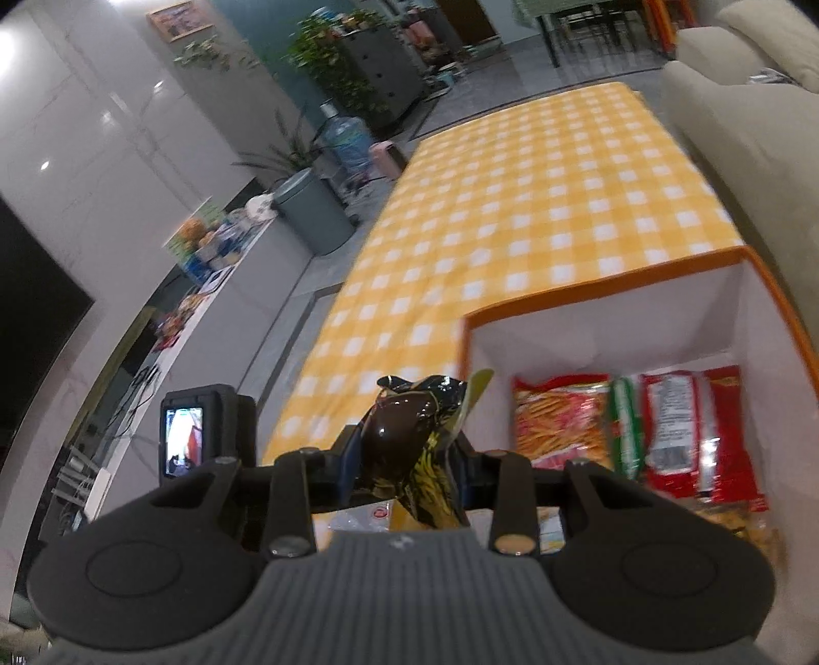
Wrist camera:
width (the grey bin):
246 millimetres
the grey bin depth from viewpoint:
1666 millimetres
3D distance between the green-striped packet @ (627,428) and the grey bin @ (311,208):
1694 millimetres
